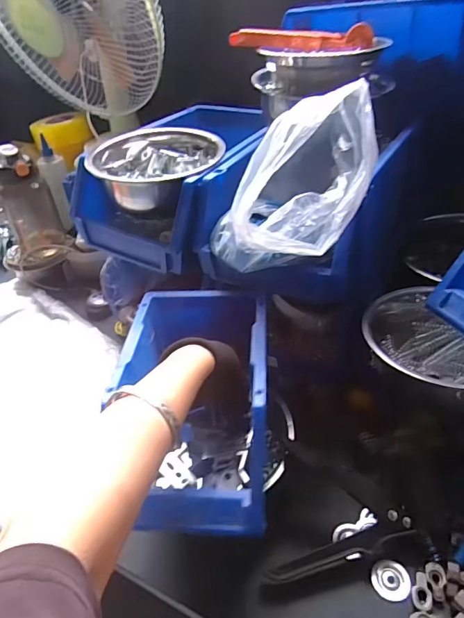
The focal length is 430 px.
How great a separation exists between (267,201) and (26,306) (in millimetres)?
546

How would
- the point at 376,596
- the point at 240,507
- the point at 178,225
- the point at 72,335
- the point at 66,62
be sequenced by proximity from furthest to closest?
the point at 66,62 → the point at 72,335 → the point at 178,225 → the point at 376,596 → the point at 240,507

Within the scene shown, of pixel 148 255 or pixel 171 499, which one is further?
pixel 148 255

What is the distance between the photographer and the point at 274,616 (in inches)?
16.37

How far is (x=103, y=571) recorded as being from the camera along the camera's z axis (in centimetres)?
25.2

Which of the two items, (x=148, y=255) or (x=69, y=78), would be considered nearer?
(x=148, y=255)

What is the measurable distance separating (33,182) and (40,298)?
0.730 ft

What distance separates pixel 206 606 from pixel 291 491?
0.475ft

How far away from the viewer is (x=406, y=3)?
558 mm

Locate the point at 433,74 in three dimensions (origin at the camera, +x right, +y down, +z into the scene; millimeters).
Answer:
(268, -312, 573)

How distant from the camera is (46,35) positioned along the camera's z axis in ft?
2.503

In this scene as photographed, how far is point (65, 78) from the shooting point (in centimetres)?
98.0

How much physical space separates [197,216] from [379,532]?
16.21 inches

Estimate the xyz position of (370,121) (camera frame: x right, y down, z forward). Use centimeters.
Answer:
(13.4, -18.1, 41.5)

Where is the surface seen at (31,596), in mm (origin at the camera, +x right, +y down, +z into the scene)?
(-92, 132, 198)

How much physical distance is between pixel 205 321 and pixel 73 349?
0.278 meters

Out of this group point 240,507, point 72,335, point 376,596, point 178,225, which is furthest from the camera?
point 72,335

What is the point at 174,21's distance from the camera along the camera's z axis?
764 millimetres

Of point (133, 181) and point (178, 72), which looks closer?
point (133, 181)

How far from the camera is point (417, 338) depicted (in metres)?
0.556

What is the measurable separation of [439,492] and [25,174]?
0.815 m

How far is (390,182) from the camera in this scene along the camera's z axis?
0.662m

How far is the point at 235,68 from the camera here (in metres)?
0.844
